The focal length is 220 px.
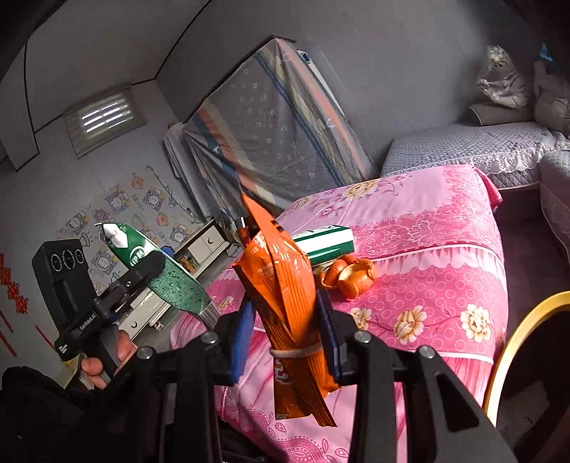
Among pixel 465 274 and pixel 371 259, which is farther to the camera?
pixel 371 259

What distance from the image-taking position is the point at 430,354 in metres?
0.061

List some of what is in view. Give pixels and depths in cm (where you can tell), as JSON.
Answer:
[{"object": "yellow-rimmed dark bin", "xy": [527, 356]}, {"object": "grey sofa", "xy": [480, 146]}, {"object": "bagged toy tiger", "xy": [502, 78]}, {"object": "crumpled orange snack bag", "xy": [281, 285], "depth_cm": 10.1}]

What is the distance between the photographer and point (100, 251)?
1684 mm

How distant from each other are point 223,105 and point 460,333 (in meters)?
2.100

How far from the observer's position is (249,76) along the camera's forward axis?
4.400 feet

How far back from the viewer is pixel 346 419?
166 mm

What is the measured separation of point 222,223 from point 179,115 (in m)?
1.776

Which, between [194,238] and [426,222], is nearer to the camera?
[426,222]

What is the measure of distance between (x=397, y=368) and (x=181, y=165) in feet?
9.423

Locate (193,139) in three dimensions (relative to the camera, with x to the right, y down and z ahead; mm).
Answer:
(-984, -1119, 2040)

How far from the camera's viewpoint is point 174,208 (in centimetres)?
248.9

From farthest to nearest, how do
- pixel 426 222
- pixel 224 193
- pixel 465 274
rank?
pixel 224 193, pixel 426 222, pixel 465 274

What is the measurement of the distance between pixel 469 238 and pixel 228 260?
2494 mm

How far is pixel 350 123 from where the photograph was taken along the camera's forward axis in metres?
1.716

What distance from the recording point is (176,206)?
2.520 meters

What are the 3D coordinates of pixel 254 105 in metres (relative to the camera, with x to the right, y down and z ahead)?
(-0.240, -1.096, 1.505)

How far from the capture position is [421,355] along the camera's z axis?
2.45 inches
